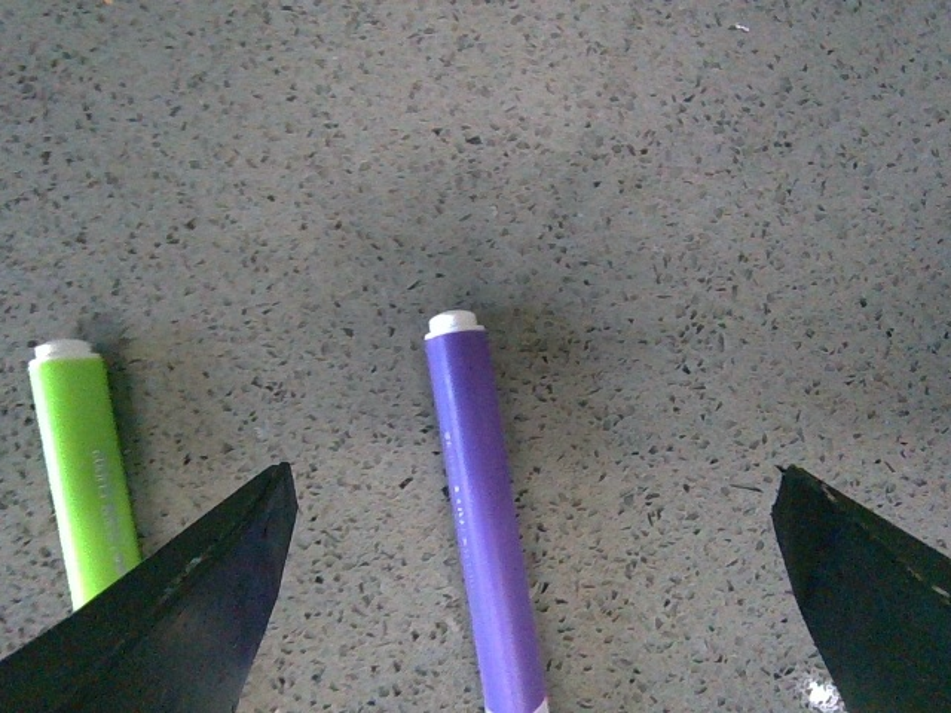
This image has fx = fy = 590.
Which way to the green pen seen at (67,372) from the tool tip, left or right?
left
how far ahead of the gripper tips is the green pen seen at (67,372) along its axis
4.6 centimeters
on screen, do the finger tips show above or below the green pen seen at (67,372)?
below
